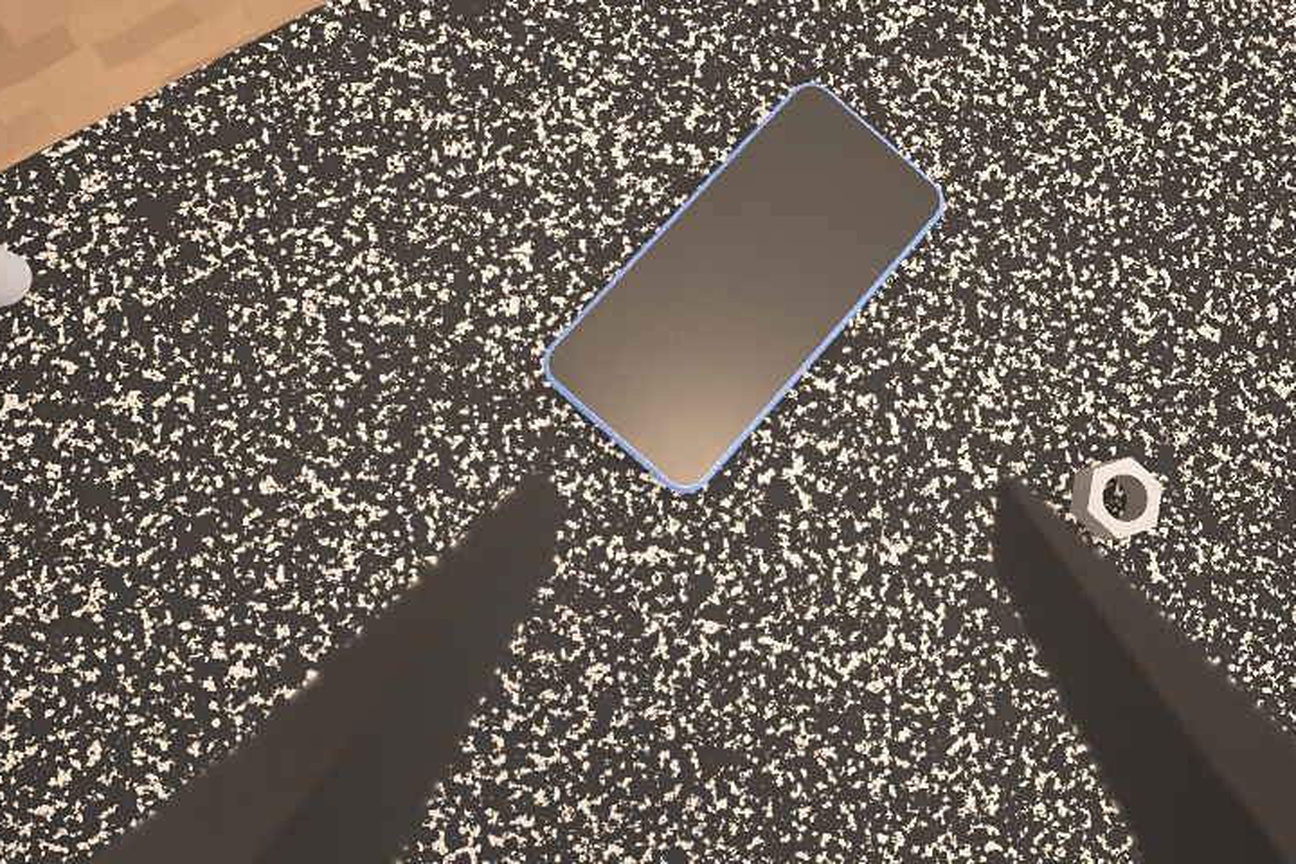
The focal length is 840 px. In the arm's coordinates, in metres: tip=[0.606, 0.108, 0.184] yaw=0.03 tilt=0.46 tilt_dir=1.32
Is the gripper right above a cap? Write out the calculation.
Cap: pixel (0, 276)
Going straight down, the gripper lands at: (705, 524)
Gap right in the image ≈ -0.227 m
Gap up in the image ≈ 0.076 m
Image right, in the arm's axes = (cos(yaw), sin(yaw)) = (cos(0.03), sin(0.03)) = (1.000, 0.030)
Image up, in the arm's axes = (-sin(yaw), cos(yaw)) = (-0.030, 1.000)
Move = gap right × image right + gap up × image up = -0.227 × (1.000, 0.030) + 0.076 × (-0.030, 1.000) = (-0.229, 0.069) m
Goal = tip + move = (0.606, 0.108) + (-0.229, 0.069) = (0.377, 0.177) m
Distance to move = √((-0.229)² + 0.069²) = 0.239 m
Lined up (within 0.02 m)? 0.239 ≥ 0.02, so no
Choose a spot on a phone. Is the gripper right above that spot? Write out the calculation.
Phone: pixel (744, 287)
Going straight down, the gripper lands at: (705, 524)
Gap right in the image ≈ 0.013 m
Gap up in the image ≈ 0.084 m
Image right, in the arm's axes = (cos(yaw), sin(yaw)) = (cos(0.03), sin(0.03)) = (1.000, 0.030)
Image up, in the arm's axes = (-sin(yaw), cos(yaw)) = (-0.030, 1.000)
Move = gap right × image right + gap up × image up = 0.013 × (1.000, 0.030) + 0.084 × (-0.030, 1.000) = (0.010, 0.084) m
Goal = tip + move = (0.606, 0.108) + (0.010, 0.084) = (0.616, 0.192) m
Distance to move = √(0.010² + 0.084²) = 0.085 m
Lined up (within 0.02 m)? 0.085 ≥ 0.02, so no
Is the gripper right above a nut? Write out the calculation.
Nut: pixel (1134, 492)
Going straight down, the gripper lands at: (705, 524)
Gap right in the image ≈ 0.155 m
Gap up in the image ≈ 0.013 m
Image right, in the arm's axes = (cos(yaw), sin(yaw)) = (cos(0.03), sin(0.03)) = (1.000, 0.030)
Image up, in the arm's axes = (-sin(yaw), cos(yaw)) = (-0.030, 1.000)
Move = gap right × image right + gap up × image up = 0.155 × (1.000, 0.030) + 0.013 × (-0.030, 1.000) = (0.155, 0.018) m
Goal = tip + move = (0.606, 0.108) + (0.155, 0.018) = (0.761, 0.126) m
Distance to move = √(0.155² + 0.018²) = 0.156 m
Lined up (within 0.02 m)? 0.156 ≥ 0.02, so no
